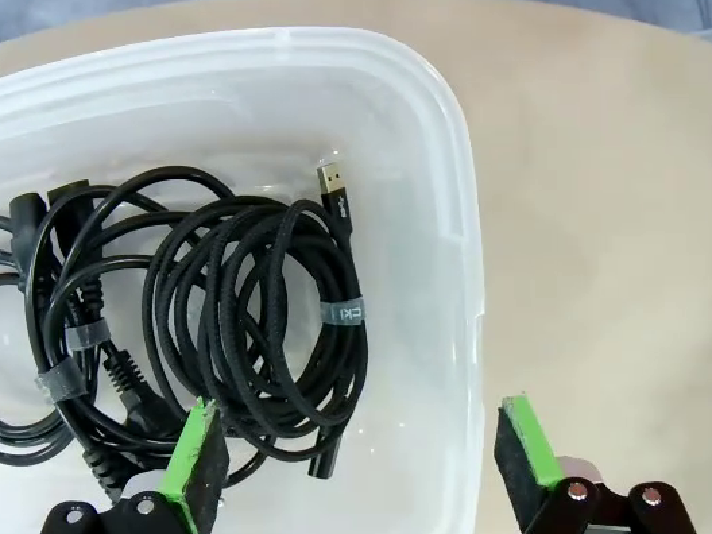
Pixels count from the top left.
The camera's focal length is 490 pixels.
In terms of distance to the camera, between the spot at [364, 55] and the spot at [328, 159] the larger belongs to the spot at [328, 159].
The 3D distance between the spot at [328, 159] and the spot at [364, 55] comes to 10.2 cm.
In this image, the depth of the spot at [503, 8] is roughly 24.1 cm.
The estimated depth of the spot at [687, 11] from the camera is 108.6 cm.
